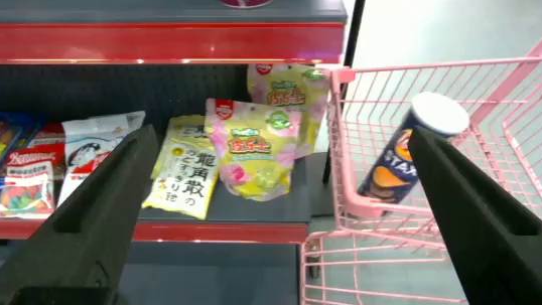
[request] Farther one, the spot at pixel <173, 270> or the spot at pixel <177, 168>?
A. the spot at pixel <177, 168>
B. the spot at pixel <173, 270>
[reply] B.
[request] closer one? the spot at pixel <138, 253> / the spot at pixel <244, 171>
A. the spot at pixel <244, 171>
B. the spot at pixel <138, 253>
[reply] A.
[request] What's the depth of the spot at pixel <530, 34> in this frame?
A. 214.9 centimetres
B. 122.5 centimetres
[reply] A.
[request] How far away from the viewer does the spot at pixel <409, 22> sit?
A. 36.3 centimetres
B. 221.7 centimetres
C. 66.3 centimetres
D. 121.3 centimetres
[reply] B.
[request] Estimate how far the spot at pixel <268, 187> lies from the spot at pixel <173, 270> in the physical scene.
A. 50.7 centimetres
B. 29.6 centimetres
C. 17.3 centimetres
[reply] A.
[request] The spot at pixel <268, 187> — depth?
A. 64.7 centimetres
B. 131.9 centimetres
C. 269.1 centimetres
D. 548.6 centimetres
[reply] A.
